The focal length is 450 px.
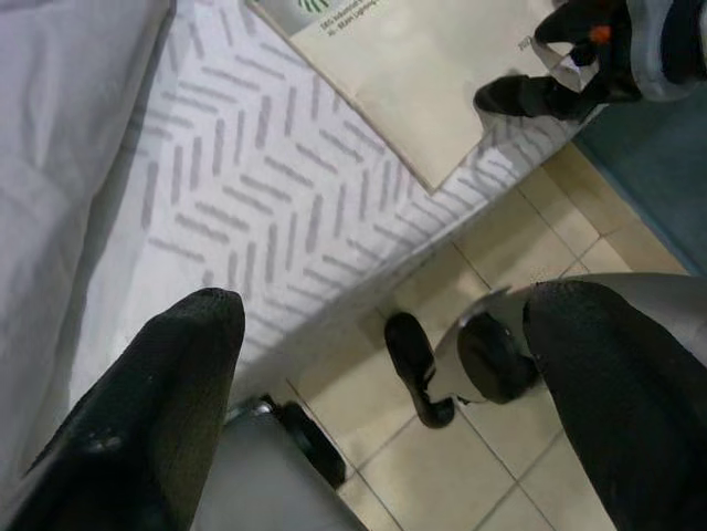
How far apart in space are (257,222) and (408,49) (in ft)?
0.524

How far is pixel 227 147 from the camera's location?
26.3 cm

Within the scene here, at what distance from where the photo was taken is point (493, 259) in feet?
2.725

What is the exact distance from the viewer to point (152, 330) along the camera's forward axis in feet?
0.243

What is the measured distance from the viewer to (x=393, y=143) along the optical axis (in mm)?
293

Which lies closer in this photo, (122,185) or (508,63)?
(122,185)

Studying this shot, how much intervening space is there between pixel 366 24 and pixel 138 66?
5.80 inches

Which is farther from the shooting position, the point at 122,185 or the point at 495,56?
the point at 495,56

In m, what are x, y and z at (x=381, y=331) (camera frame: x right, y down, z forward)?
(0.040, 0.108, 0.745)

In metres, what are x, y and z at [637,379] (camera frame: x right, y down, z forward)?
(0.042, 0.017, 0.067)

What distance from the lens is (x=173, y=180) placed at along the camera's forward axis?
0.827 feet

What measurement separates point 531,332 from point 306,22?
267mm

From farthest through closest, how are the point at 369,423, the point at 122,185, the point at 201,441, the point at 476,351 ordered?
the point at 369,423, the point at 476,351, the point at 122,185, the point at 201,441

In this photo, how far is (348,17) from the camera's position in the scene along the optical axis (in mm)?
299

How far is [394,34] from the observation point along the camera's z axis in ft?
0.999

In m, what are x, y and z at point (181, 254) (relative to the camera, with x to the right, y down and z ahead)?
(-0.097, -0.006, 0.246)

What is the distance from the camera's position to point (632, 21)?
0.833 ft

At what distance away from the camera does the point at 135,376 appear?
6.4 centimetres

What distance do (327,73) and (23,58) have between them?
160 mm

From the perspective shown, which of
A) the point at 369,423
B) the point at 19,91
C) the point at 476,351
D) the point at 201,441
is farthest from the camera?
the point at 369,423

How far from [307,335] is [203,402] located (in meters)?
0.231

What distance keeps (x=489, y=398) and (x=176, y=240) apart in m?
0.300
